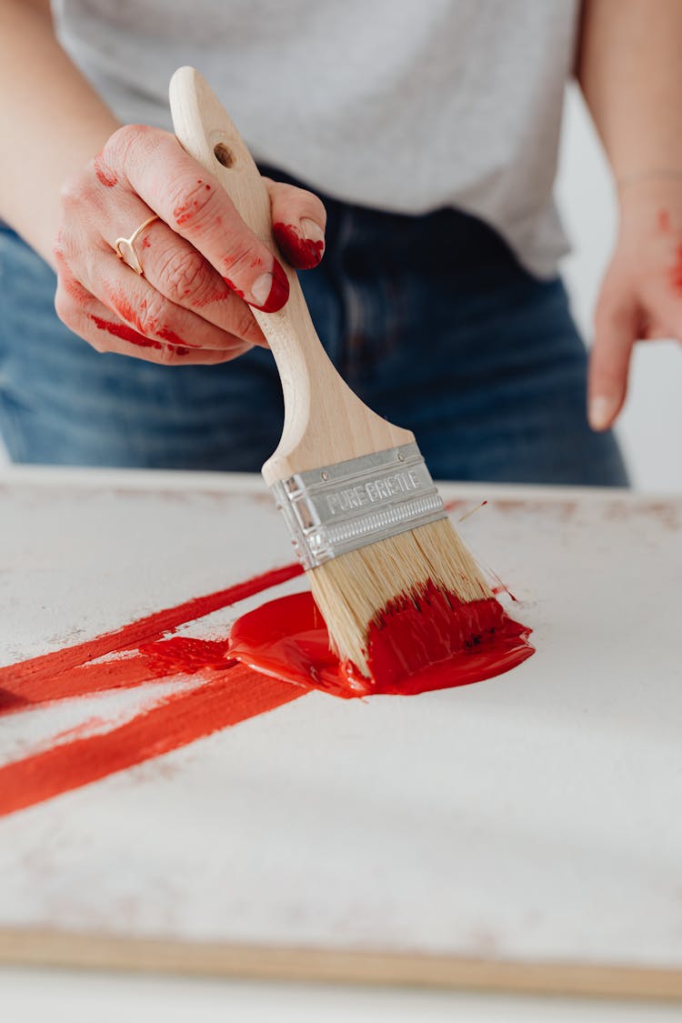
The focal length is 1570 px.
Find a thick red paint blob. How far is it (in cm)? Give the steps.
Position in the image: (392, 645)
Edge pixels: (230, 646), (528, 645)
Apparent size = √((528 - 230)² + (646 - 645)²) = 298 px
Actual size ≈ 9.3 cm
Distance = focal length · actual size / apparent size = 1570 · 9.3 / 298 = 49.0 cm
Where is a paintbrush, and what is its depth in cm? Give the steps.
Position in the image: (337, 448)
Edge pixels: (182, 67), (427, 661)
Apparent size = √((427 - 182)² + (661 - 67)²) = 643 px
Actual size ≈ 19.9 cm
Distance = focal length · actual size / apparent size = 1570 · 19.9 / 643 = 48.6 cm
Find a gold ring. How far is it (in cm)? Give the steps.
Position in the image: (132, 246)
Edge pixels: (125, 265), (155, 213)
Apparent size = √((155 - 125)² + (265 - 213)²) = 60 px
Actual size ≈ 1.8 cm
Distance = focal length · actual size / apparent size = 1570 · 1.8 / 60 = 47.1 cm
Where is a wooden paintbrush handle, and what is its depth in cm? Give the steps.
Position in the image: (286, 328)
Edge pixels: (185, 67), (342, 460)
Apparent size = √((342 - 185)² + (460 - 67)²) = 423 px
Actual size ≈ 13.1 cm
Distance = focal length · actual size / apparent size = 1570 · 13.1 / 423 = 48.6 cm
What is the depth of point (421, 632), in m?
0.49
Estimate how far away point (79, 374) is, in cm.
67.4
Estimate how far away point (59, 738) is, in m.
0.45
